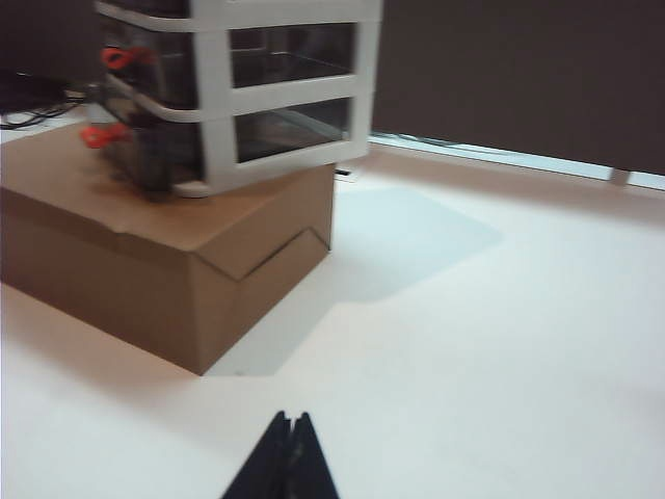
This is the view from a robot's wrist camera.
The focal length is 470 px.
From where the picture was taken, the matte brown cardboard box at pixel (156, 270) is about 27.2 centimeters away.
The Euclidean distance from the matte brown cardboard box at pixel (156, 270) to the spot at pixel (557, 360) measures 26.9 centimeters.
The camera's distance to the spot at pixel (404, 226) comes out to 48.4 centimeters.
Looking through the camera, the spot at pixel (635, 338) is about 35.0 centimeters away.
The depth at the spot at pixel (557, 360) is 32.7 centimeters.
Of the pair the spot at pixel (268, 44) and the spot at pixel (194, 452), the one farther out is the spot at pixel (268, 44).
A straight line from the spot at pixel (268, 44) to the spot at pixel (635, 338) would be 33.3 centimeters long.
